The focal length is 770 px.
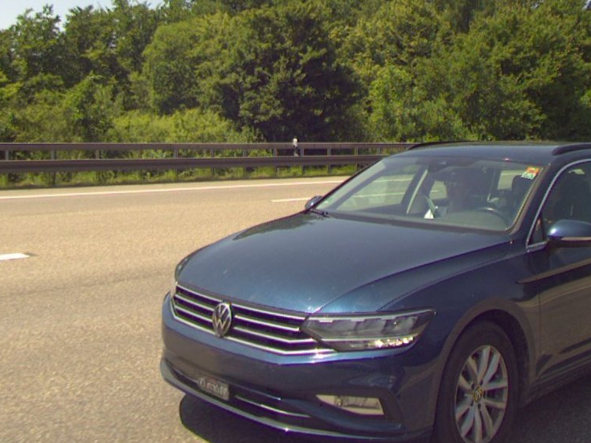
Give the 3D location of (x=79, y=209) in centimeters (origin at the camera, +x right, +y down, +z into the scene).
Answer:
(-398, -21, 1397)

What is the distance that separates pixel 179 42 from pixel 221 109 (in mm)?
43016

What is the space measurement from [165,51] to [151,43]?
2.01m

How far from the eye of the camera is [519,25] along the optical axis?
50.2 m

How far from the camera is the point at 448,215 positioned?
461cm

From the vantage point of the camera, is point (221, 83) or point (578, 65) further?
point (578, 65)

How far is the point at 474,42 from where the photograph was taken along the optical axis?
49858 mm

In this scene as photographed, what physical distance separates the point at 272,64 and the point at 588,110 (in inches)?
1184

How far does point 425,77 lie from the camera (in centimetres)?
4384

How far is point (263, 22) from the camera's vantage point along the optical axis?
3284cm

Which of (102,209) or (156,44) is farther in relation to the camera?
(156,44)

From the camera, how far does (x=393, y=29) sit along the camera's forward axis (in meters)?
60.3

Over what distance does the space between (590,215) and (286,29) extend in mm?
29142

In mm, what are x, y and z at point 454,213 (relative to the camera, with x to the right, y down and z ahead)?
(915, -55, 4568)

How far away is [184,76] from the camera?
67954mm

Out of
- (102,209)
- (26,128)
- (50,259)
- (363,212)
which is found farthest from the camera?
(26,128)

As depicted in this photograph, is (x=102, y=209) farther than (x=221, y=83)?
No

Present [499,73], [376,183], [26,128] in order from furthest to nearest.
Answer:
[499,73] > [26,128] > [376,183]

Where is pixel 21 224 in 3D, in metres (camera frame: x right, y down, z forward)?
(-4.24, 0.05, 11.68)

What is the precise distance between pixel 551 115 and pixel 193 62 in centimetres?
3770

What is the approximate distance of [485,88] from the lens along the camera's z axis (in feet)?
146

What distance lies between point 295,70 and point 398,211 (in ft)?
92.6

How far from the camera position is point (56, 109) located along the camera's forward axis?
2473 cm
